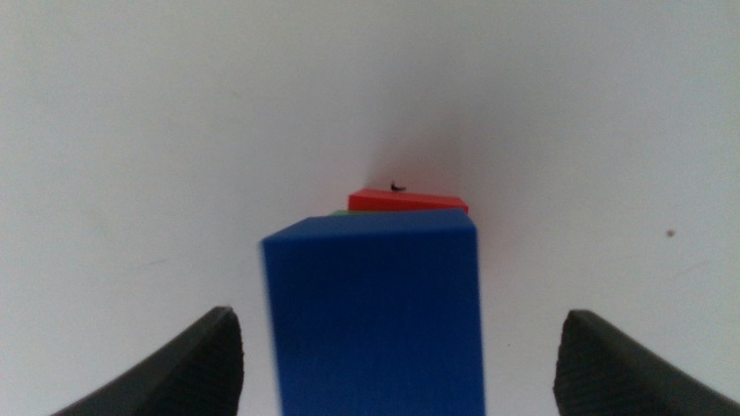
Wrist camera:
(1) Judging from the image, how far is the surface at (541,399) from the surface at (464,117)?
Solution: They're about 14.5cm apart.
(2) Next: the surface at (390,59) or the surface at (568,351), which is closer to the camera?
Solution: The surface at (568,351), by the look of it.
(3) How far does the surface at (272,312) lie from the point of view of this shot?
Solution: Somewhere near 14.1cm.
